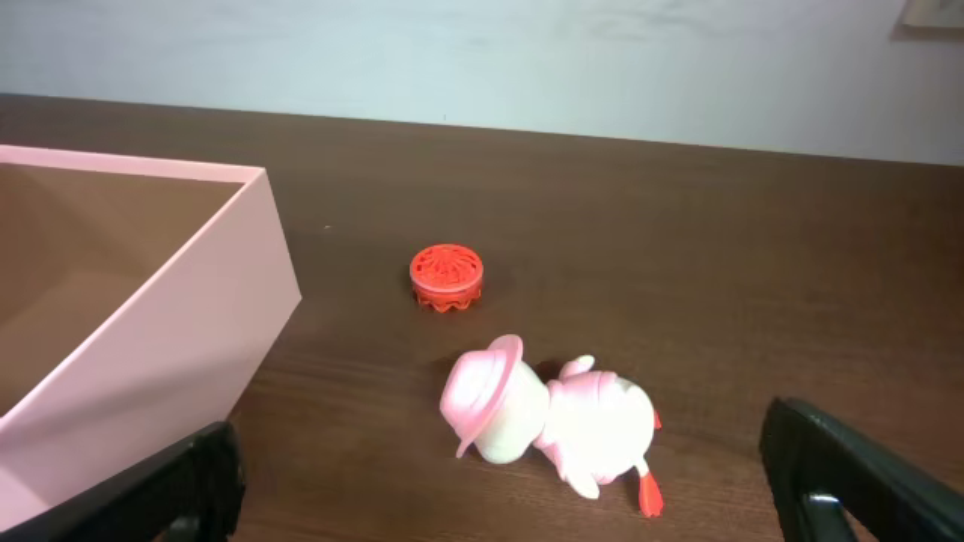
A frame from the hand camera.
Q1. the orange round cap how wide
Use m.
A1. About 0.050m.

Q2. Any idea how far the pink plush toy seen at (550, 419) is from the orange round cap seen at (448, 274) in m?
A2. About 0.135m.

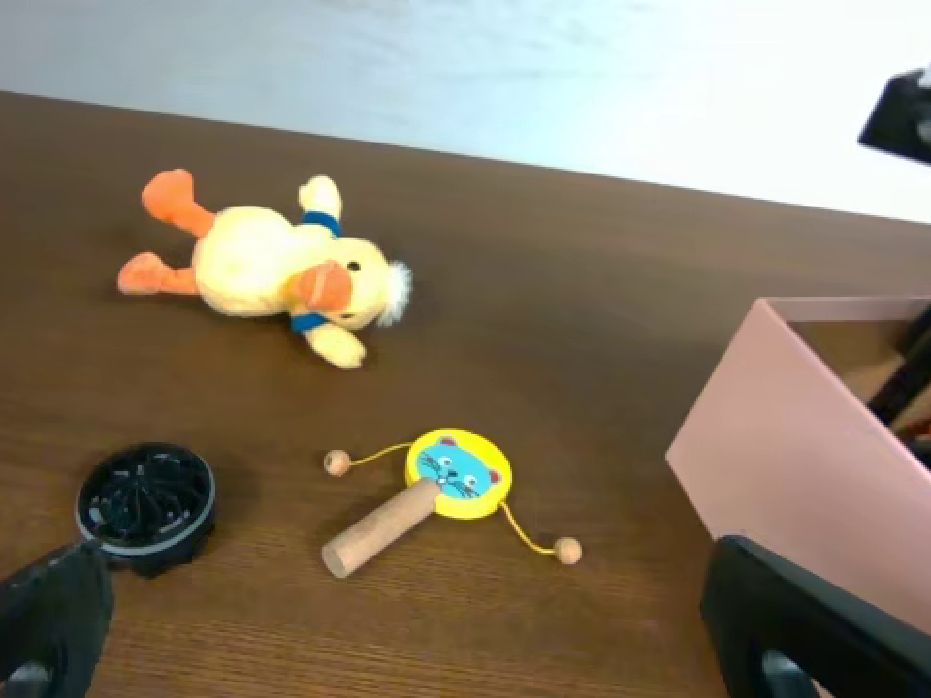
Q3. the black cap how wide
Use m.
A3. About 0.053m.

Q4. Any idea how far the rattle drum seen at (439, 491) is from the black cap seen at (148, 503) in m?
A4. About 0.119m.

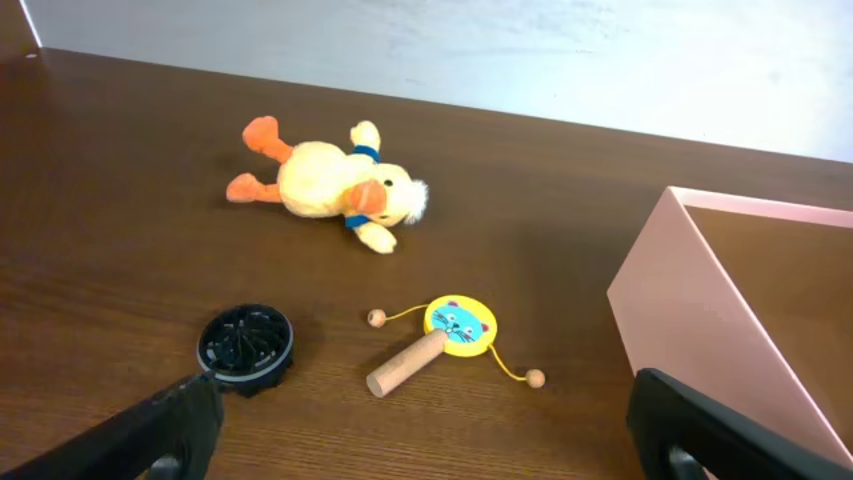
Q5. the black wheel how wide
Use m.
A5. About 0.051m.

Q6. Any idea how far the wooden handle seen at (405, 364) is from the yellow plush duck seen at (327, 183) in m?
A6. About 0.157m.

